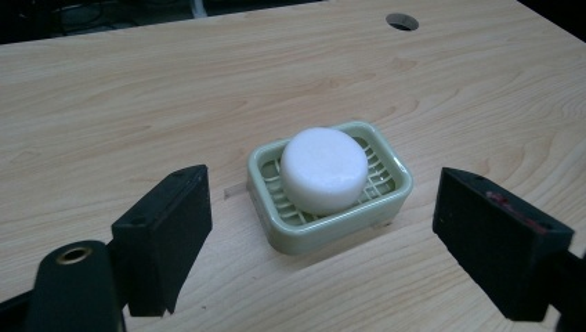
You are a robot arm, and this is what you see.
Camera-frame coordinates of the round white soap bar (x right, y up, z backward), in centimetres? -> [2.2, 0.3, -21.5]
